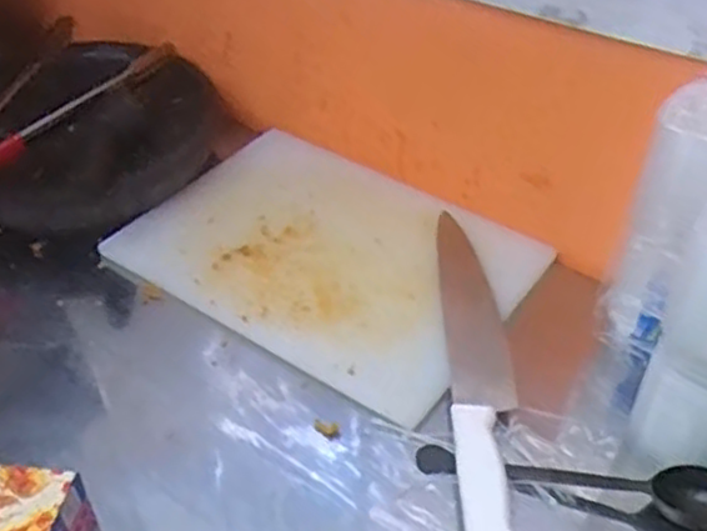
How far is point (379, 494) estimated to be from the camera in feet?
1.90

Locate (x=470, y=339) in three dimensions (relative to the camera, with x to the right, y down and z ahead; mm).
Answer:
(95, 60, 668)

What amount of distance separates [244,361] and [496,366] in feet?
0.66

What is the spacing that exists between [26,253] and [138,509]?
0.938ft

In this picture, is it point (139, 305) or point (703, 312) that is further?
point (139, 305)

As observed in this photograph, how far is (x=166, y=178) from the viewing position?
2.601ft

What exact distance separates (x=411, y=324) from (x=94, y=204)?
0.995ft

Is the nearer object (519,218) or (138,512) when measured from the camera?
(138,512)

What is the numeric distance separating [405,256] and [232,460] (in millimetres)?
247

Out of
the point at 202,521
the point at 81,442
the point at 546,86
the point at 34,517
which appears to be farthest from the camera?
the point at 546,86

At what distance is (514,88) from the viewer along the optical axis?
71.9cm

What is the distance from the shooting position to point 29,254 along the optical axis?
74.3 centimetres

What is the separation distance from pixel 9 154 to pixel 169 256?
0.591 feet

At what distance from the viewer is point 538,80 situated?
0.70 m

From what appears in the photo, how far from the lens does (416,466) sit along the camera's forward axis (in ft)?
1.96

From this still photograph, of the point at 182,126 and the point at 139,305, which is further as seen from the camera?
the point at 182,126

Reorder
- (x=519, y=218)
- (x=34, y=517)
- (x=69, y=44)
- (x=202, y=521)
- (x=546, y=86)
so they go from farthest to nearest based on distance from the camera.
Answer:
1. (x=69, y=44)
2. (x=519, y=218)
3. (x=546, y=86)
4. (x=202, y=521)
5. (x=34, y=517)

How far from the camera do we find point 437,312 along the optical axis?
0.69 m

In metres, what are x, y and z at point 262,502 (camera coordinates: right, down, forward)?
(-0.063, 0.165, 0.570)

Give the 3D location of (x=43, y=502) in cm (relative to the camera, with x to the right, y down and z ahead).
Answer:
(-19.1, 14.6, 50.6)

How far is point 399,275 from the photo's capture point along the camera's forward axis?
0.72 metres

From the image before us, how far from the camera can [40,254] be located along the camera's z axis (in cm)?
74.4

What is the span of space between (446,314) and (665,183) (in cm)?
20.7
